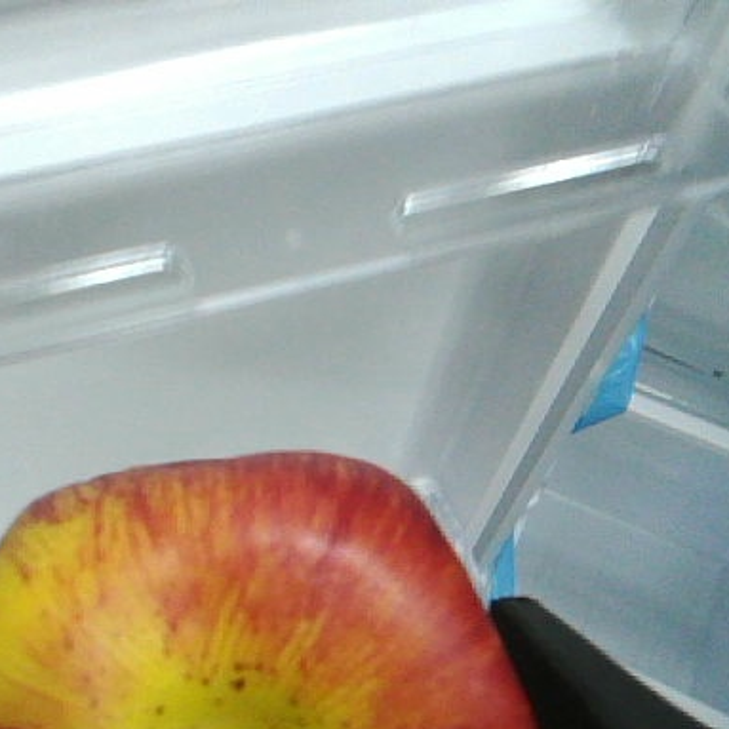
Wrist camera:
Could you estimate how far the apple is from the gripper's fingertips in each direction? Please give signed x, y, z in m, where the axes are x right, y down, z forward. (-0.001, -0.004, -0.026)
